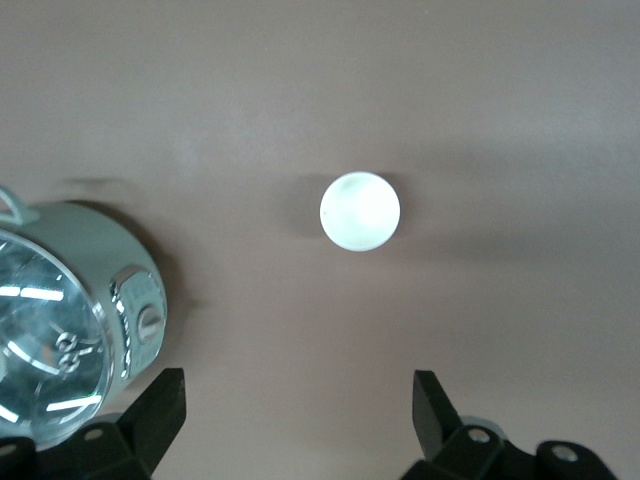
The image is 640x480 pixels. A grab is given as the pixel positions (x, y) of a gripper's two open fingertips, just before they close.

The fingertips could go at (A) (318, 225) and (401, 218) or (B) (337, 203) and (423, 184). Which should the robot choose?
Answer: A

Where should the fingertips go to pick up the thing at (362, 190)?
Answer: [[317, 217], [401, 199]]

